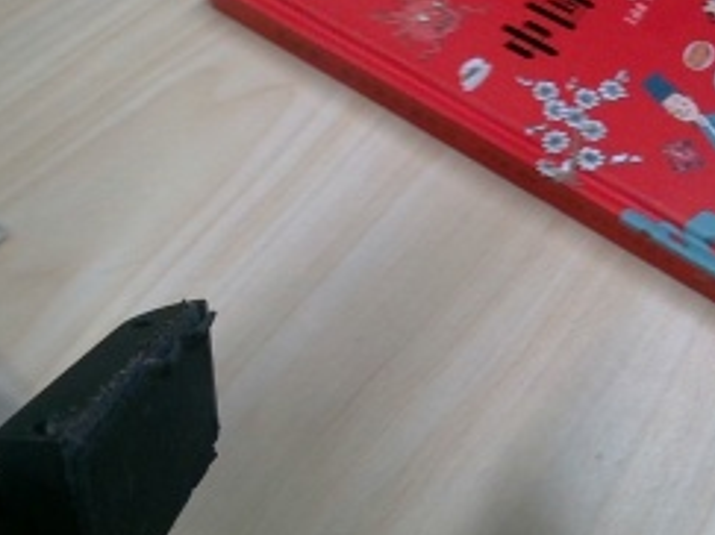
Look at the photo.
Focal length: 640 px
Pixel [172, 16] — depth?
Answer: Roughly 0.203 meters.
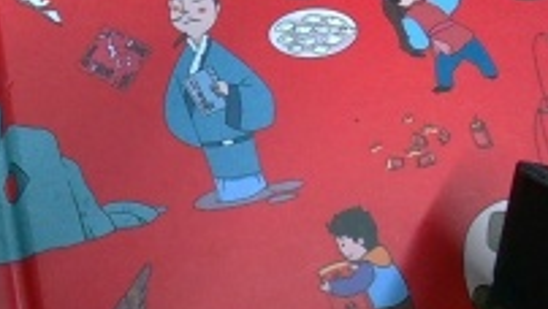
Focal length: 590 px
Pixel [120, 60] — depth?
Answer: Roughly 0.092 meters.
